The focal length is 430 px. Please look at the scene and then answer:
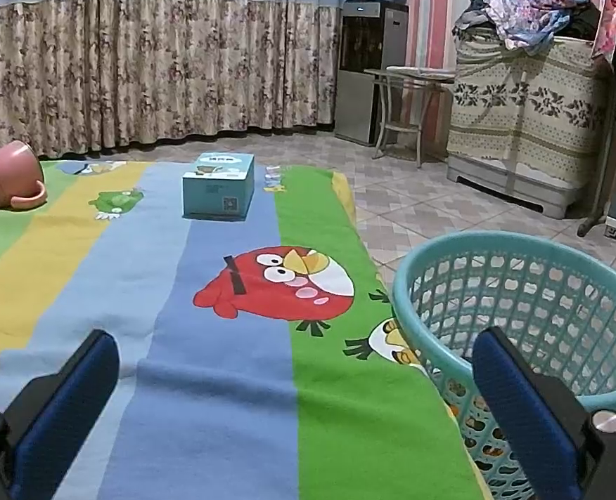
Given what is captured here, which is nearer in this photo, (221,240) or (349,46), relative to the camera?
(221,240)

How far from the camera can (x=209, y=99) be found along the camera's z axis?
271.1 cm

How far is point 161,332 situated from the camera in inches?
11.38

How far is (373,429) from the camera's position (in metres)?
0.22

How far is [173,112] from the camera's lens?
2603 millimetres

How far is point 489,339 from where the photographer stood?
4.02 inches

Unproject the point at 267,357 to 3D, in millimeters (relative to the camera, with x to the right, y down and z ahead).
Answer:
(-26, 71, 276)

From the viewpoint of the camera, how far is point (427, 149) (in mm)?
2736

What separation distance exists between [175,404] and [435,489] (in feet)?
0.48

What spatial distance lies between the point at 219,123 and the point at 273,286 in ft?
8.82

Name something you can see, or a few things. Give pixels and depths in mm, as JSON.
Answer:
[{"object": "turquoise perforated plastic basket", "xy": [528, 305], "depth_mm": 444}]

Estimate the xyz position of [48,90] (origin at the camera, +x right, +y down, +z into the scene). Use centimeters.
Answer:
(-147.9, -87.7, 202.1)

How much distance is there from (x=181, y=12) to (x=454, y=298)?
102.00 inches

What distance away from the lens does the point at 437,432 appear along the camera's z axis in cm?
22.2

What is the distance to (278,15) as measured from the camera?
2696 millimetres

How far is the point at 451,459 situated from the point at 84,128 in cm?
260.5

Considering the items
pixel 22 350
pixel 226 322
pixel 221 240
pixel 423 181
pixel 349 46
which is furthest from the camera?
pixel 349 46

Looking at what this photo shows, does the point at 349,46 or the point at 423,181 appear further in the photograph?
the point at 349,46
